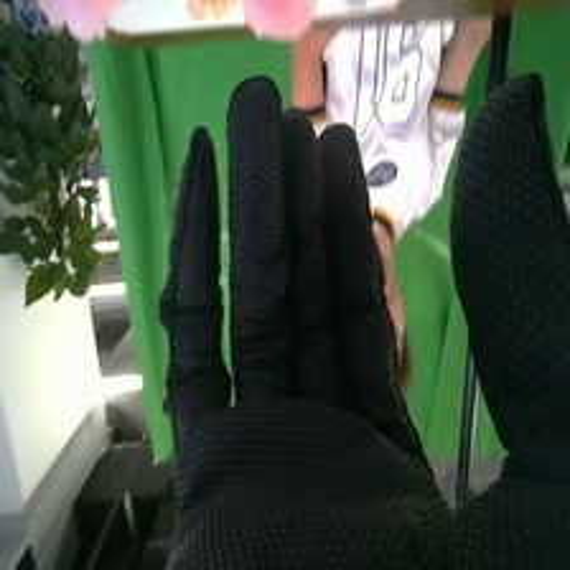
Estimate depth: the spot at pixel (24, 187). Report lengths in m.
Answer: It's roughly 2.235 metres from the lens.
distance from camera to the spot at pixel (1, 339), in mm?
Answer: Roughly 2280 millimetres.
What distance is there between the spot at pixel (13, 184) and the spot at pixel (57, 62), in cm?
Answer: They're about 64.0 centimetres apart.
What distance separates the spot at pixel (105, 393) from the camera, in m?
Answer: It's roughly 3.405 metres from the lens.
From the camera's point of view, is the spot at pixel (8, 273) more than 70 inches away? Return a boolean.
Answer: true
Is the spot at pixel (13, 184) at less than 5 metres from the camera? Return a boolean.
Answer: true
